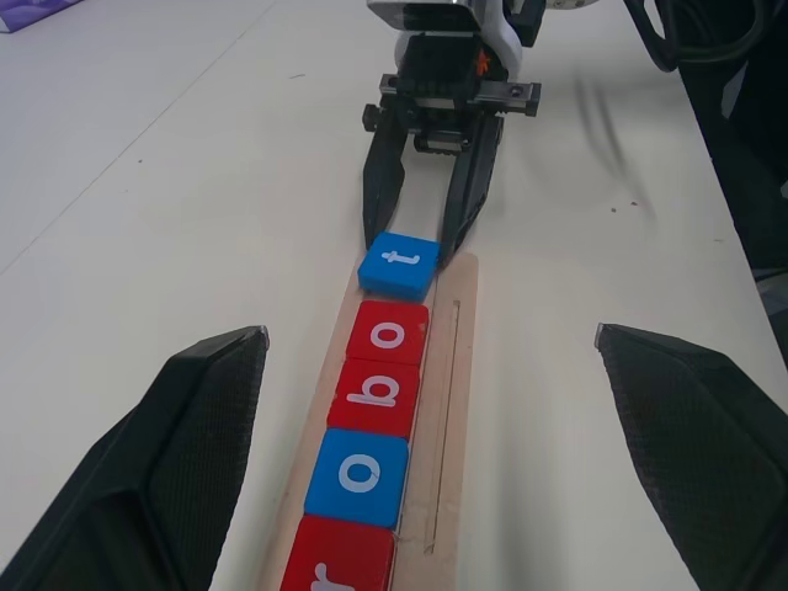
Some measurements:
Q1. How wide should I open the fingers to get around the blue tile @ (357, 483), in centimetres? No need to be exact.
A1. 3 cm

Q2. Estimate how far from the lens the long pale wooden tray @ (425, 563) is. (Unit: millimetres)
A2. 158 mm

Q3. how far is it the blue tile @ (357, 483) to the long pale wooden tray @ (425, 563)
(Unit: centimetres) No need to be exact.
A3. 3 cm

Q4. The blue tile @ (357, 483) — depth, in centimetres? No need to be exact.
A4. 17 cm

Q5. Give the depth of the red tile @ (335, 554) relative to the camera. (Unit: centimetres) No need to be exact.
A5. 15 cm

